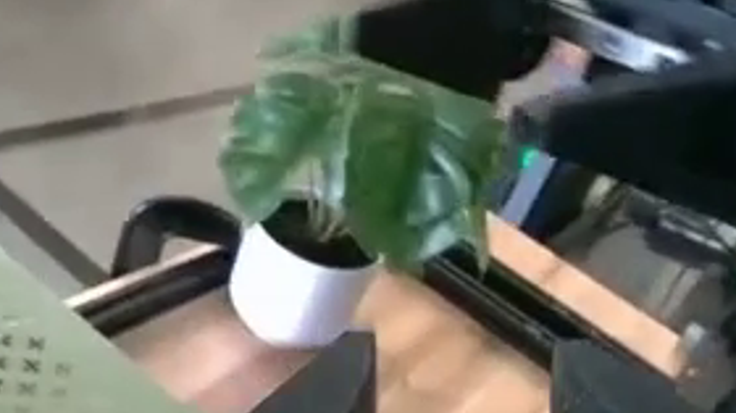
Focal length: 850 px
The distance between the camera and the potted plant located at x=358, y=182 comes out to 46.1 cm.
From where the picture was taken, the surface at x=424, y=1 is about 24.0 cm away.
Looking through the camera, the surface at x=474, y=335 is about 69.0 cm away.
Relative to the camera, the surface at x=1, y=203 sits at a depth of 204.7 cm.
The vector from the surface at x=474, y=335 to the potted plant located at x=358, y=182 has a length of 27.4 cm.
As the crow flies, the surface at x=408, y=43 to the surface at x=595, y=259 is 229.5 cm.
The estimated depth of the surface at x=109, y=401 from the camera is 30.2 cm.
